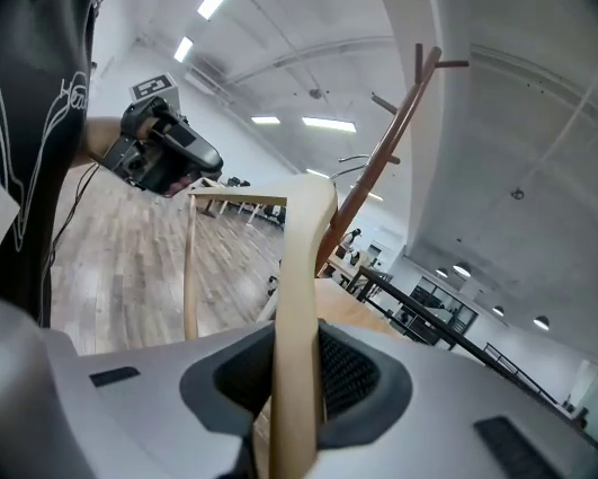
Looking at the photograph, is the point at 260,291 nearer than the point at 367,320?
No

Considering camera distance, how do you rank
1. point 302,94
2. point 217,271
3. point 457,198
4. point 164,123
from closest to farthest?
point 164,123, point 217,271, point 457,198, point 302,94

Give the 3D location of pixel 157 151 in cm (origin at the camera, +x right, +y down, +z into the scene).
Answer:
(-19.0, -11.6, 17.4)

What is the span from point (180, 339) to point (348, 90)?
165.00 inches

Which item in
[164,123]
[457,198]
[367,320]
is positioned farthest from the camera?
[457,198]

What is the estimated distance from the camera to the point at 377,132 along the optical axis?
3.163m

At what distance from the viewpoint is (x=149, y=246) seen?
1.566 m

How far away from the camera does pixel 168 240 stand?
1906 millimetres

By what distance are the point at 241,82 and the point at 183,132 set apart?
16.899ft

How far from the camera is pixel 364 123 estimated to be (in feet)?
10.280

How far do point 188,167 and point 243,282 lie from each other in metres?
2.143

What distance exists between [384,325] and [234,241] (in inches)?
117.02

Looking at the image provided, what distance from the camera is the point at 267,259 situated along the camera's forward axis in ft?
11.197

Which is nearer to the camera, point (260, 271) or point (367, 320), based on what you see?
point (367, 320)

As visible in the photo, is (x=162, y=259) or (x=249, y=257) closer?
(x=162, y=259)

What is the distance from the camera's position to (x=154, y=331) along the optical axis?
34.02 inches

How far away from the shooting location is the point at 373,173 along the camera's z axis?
28.3 cm

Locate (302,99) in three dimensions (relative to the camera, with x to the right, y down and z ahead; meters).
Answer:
(0.072, -3.352, 3.389)

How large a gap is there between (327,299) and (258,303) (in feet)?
3.683

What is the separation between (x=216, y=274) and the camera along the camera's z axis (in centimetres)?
195.7

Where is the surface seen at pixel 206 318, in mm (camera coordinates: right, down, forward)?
(-779, 668, 1273)

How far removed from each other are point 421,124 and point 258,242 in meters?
3.793

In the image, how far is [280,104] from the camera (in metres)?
3.933
